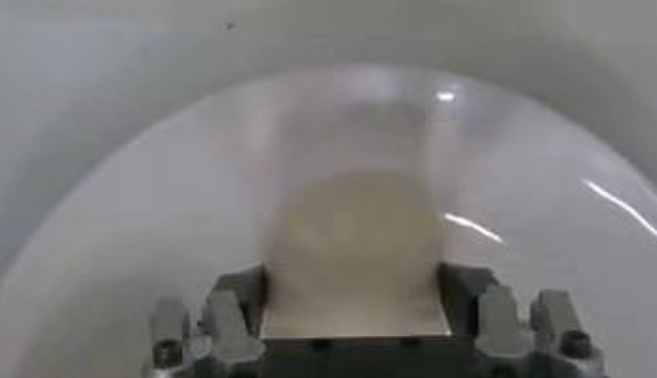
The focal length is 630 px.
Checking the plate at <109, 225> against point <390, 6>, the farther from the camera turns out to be point <390, 6>.
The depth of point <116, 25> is 270 millimeters.
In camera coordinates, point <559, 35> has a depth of 281 millimeters.
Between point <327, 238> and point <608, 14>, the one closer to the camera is point <327, 238>.
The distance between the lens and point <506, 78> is 278 millimeters.
